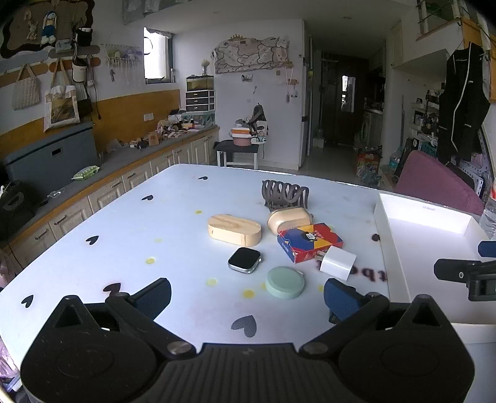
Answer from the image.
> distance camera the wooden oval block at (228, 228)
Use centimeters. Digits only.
36.1
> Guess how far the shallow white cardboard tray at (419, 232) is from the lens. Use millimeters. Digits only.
376
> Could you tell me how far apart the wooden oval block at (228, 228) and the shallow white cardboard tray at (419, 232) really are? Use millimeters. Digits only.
379
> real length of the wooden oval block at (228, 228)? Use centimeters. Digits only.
8.8
